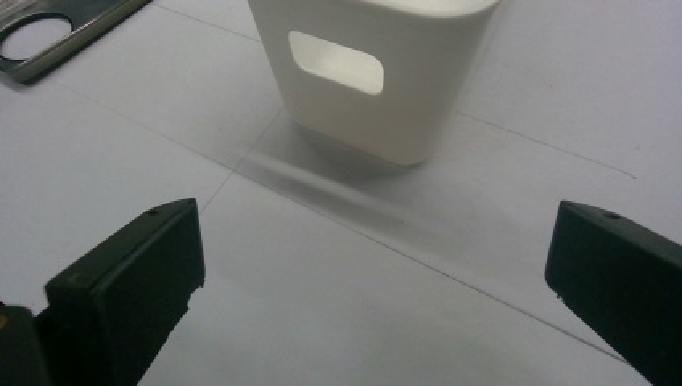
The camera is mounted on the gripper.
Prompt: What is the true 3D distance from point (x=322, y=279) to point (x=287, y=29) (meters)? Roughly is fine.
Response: 0.11

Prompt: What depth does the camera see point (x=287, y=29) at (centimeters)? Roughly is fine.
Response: 13

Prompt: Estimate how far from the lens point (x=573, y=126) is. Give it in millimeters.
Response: 198

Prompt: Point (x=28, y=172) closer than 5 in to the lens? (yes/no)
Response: No.

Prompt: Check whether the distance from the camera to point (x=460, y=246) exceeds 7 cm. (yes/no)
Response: Yes.

